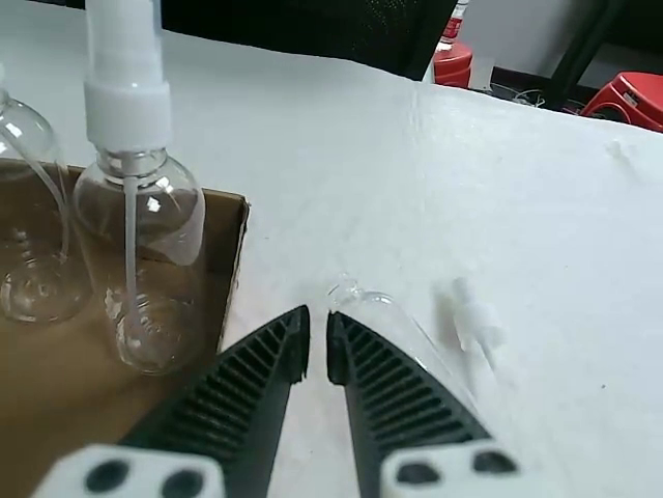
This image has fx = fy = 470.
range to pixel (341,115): 390 millimetres
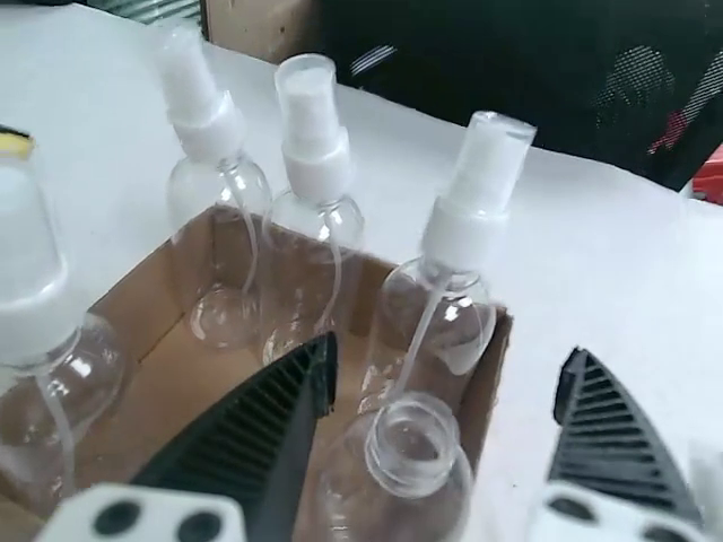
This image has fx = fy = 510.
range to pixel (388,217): 368 millimetres
